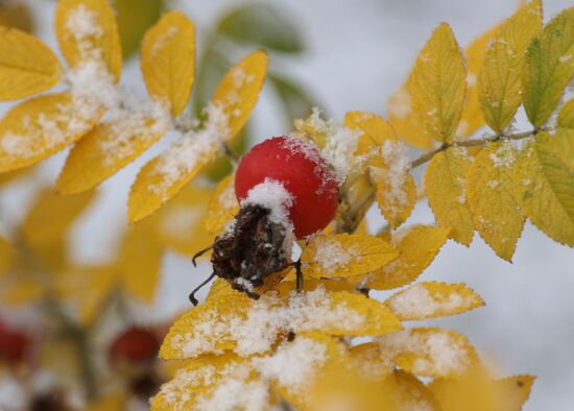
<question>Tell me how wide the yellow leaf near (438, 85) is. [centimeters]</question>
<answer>Just about 1.2 cm.</answer>
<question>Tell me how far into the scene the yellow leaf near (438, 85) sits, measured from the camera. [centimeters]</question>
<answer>Approximately 26.8 cm.</answer>
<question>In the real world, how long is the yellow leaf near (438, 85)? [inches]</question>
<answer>Estimated 0.9 in.</answer>
